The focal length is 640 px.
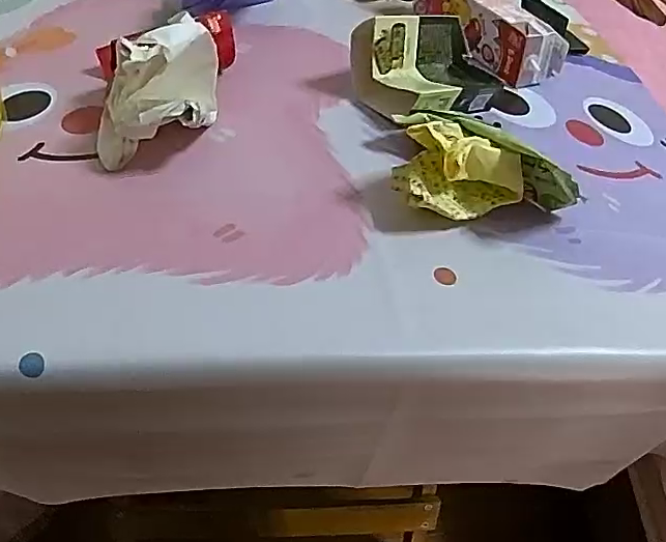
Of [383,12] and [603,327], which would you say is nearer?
[603,327]

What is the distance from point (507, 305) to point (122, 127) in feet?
0.766

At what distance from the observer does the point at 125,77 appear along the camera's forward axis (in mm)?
351

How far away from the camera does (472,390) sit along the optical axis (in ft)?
1.041

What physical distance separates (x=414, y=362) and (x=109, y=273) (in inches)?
6.24

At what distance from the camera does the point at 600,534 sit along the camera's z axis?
819 mm

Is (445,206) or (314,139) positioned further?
(314,139)

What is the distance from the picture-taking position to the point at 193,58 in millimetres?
353

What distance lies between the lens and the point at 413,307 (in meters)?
0.323

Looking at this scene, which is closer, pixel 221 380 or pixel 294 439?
pixel 221 380

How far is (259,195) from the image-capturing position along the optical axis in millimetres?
364

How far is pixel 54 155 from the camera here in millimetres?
375

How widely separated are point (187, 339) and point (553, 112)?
353 mm

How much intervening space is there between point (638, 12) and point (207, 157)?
3.816 ft

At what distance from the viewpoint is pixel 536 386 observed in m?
0.322

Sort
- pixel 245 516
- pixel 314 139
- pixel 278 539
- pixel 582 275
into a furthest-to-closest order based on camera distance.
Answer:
pixel 278 539
pixel 245 516
pixel 314 139
pixel 582 275

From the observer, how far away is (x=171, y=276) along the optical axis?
316 millimetres

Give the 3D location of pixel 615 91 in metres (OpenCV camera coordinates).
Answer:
(0.264, -0.175, 0.541)

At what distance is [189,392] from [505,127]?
304 millimetres

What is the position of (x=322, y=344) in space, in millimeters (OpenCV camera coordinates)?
(-5, 34, 299)

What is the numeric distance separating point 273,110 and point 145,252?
15.3 centimetres

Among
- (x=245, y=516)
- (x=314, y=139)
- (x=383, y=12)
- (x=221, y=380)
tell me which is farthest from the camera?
(x=245, y=516)

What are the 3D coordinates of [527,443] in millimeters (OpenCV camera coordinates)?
(122, 99, 371)
